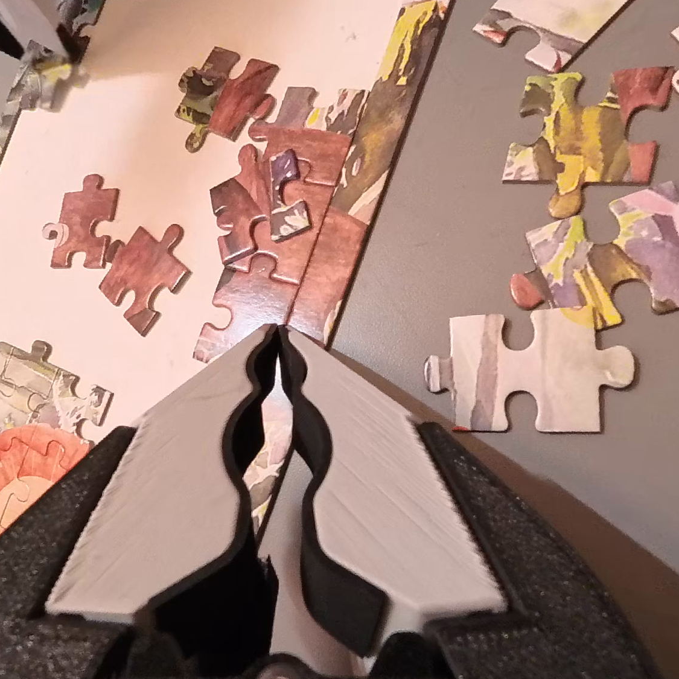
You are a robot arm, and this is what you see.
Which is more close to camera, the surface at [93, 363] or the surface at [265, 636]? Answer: surface at [265, 636]
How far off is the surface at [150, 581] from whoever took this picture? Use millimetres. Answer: 61
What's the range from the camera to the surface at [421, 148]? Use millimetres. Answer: 158
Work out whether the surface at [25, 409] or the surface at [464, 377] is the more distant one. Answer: surface at [25, 409]
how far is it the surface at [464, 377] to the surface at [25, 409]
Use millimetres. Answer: 175
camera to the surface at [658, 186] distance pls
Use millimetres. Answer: 133
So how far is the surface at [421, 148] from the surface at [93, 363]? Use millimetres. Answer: 141
